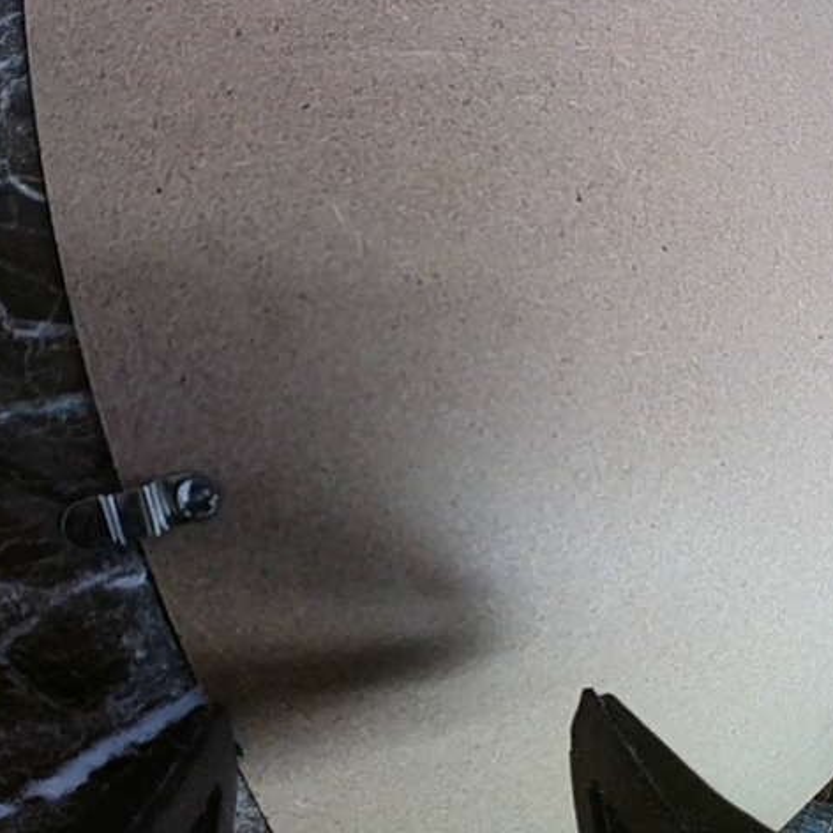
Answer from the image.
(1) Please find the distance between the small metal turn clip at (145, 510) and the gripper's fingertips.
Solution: 5.6 centimeters
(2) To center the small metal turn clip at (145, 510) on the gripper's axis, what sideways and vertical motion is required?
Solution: 3.8 centimeters left and 4.0 centimeters up
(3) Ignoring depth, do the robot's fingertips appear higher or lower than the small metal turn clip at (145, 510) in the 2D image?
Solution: lower
